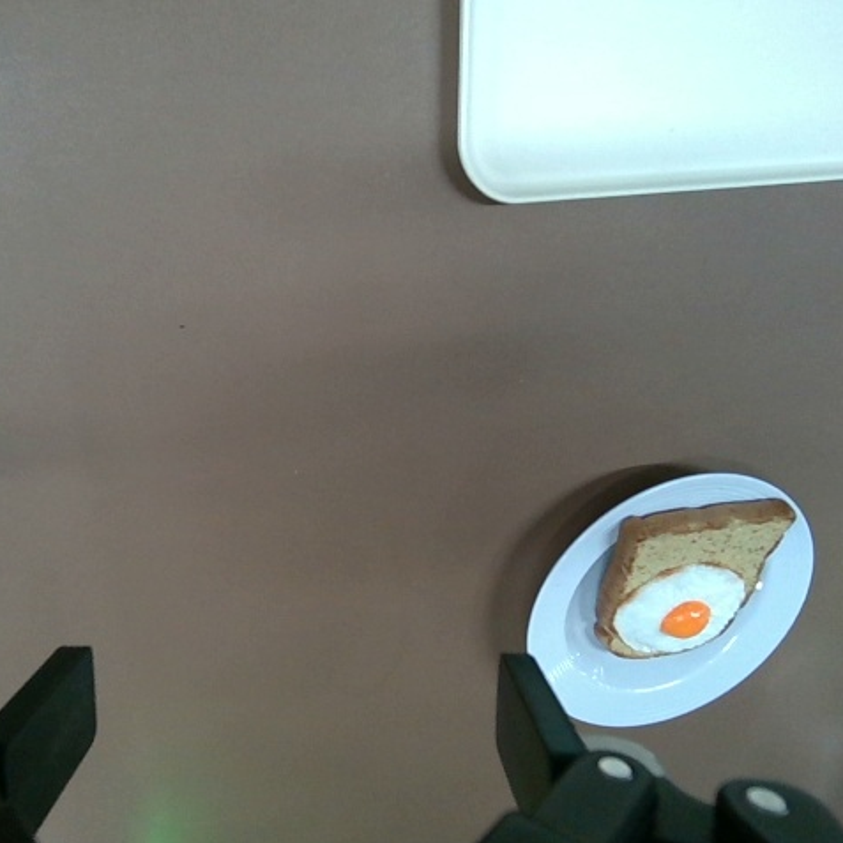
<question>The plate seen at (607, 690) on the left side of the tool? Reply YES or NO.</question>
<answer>NO</answer>
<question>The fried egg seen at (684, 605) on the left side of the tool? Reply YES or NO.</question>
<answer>NO</answer>
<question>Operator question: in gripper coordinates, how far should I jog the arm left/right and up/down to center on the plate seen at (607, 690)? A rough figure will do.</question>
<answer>8 in right, 6 in down</answer>
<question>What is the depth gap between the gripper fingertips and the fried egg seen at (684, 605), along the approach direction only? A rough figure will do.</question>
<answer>12 in</answer>
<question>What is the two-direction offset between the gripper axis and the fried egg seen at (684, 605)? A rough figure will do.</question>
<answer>10 in right, 3 in down</answer>
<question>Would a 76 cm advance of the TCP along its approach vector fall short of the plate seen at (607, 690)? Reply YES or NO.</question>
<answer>NO</answer>
